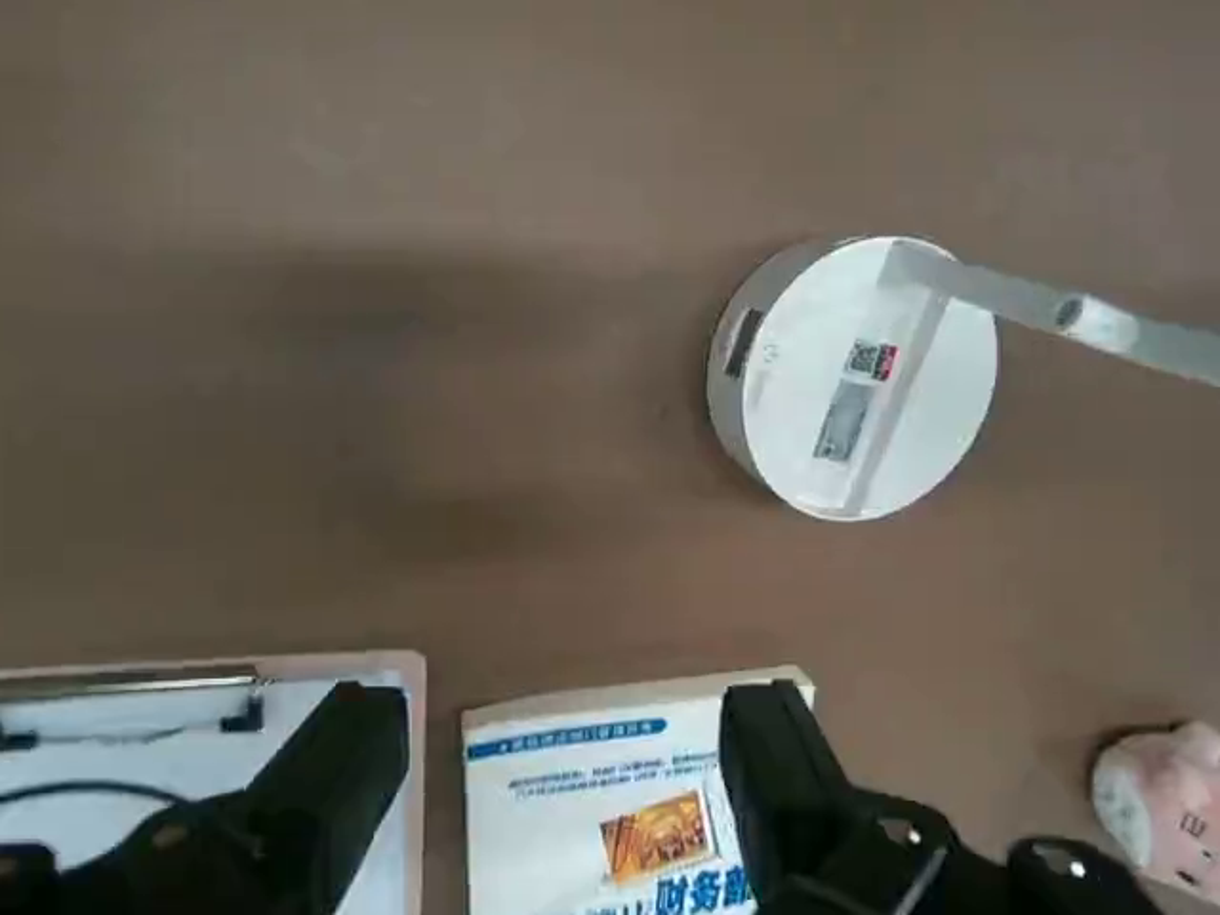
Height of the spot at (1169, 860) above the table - 6.0 centimetres
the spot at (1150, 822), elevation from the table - 4.9 centimetres
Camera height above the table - 29.0 centimetres
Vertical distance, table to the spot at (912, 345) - 3.2 centimetres
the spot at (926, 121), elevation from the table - 0.0 centimetres
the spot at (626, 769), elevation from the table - 1.6 centimetres
